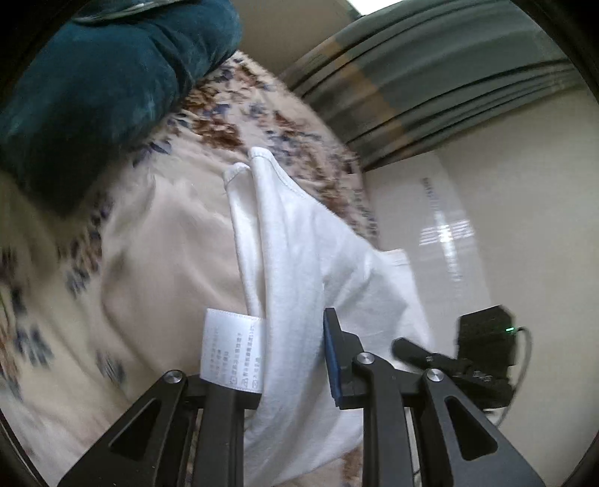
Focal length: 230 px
Operator: How far back from the lens is the spot at (494, 227), in millimeters? Roughly is fine. Return JSON.
Robot: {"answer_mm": 845}
Operator: How far back from the lens is the spot at (283, 147), in millimeters? Roughly is fine. Return JSON.
Robot: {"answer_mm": 730}
Operator: How far back from the lens is the spot at (350, 396), in millimeters? Roughly is fine. Return JSON.
Robot: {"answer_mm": 69}
